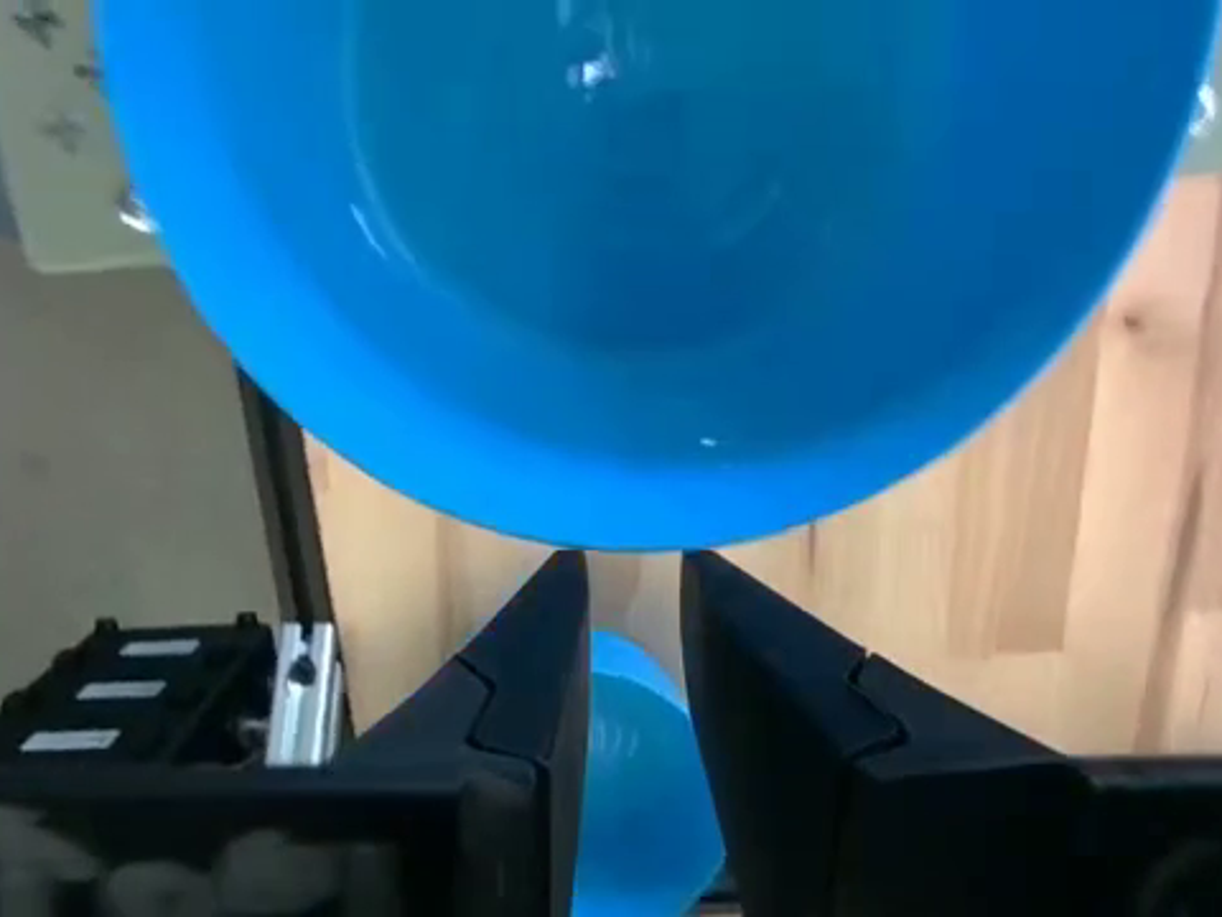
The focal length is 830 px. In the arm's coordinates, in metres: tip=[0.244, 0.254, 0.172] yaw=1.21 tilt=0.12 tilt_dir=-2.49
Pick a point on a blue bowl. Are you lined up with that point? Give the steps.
Blue bowl: at (647, 831)
Spot straight below the gripper: (660, 351)
Offset right in the picture: about 0.001 m
Offset up in the picture: about -0.177 m
Picture right, in the arm's axes = (cos(yaw), sin(yaw)) = (cos(1.21), sin(1.21)) = (0.353, 0.936)
Picture up, in the arm's axes = (-sin(yaw), cos(yaw)) = (-0.936, 0.353)
Move = offset right * picture right + offset up * picture up = 0.001 * (0.353, 0.936) + (-0.177) * (-0.936, 0.353) = (0.166, -0.062) m
Goal = tip + move = (0.244, 0.254) + (0.166, -0.062) = (0.410, 0.192) m
Length of the move = sqrt(0.166^2 + (-0.062)^2) = 0.177 m
Lined up (within 0.02 m)? 0.177 >= 0.02, so no
